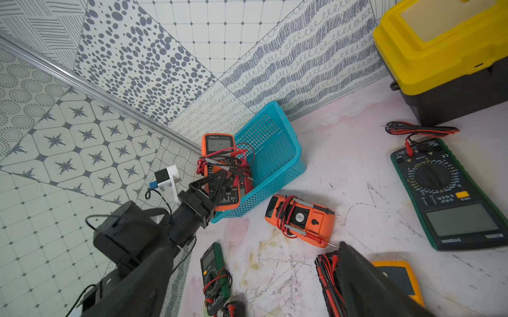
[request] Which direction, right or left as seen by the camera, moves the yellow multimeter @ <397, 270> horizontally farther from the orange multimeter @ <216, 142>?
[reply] right
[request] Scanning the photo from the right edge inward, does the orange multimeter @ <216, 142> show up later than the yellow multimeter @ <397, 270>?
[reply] yes
